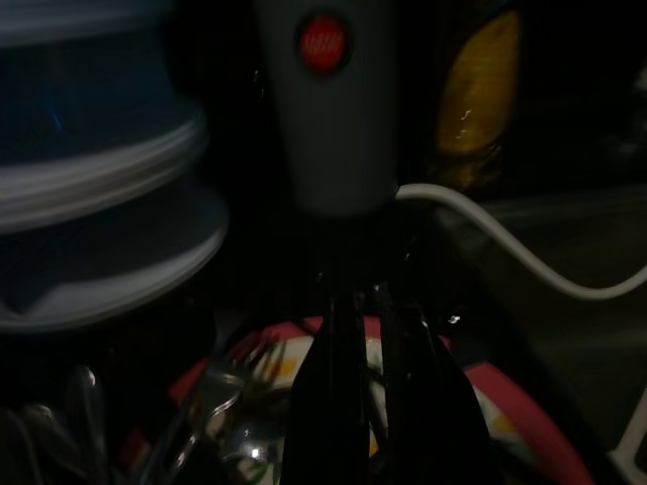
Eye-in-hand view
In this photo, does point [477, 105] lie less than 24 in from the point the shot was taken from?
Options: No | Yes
Yes
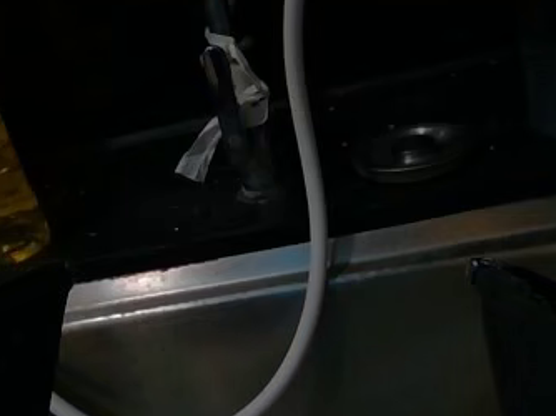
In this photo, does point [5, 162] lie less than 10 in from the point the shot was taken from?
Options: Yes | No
No
